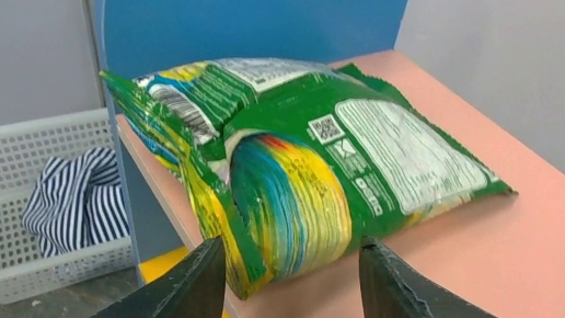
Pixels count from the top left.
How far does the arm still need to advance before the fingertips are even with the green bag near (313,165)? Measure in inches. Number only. 1.9
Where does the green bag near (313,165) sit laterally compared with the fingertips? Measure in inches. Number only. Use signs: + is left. -0.3
